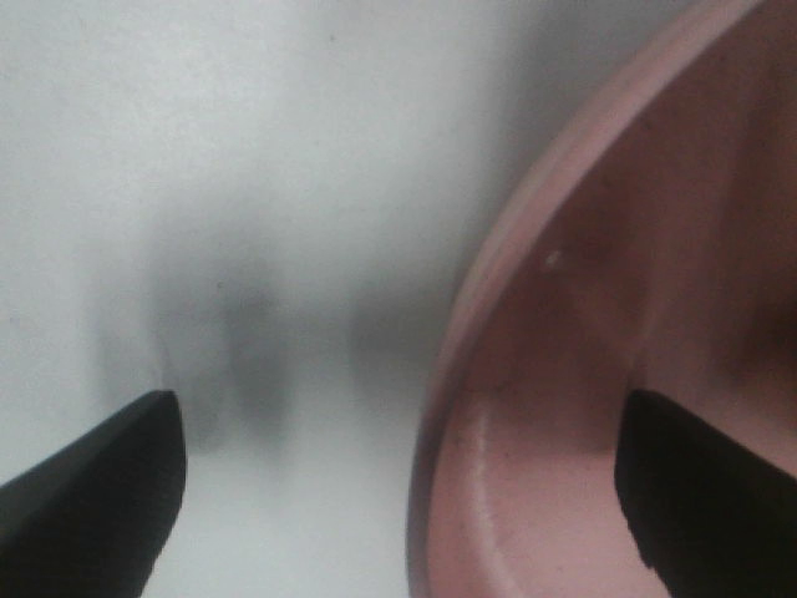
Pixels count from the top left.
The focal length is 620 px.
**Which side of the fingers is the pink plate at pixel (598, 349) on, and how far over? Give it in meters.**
0.038 meters right, approximately.

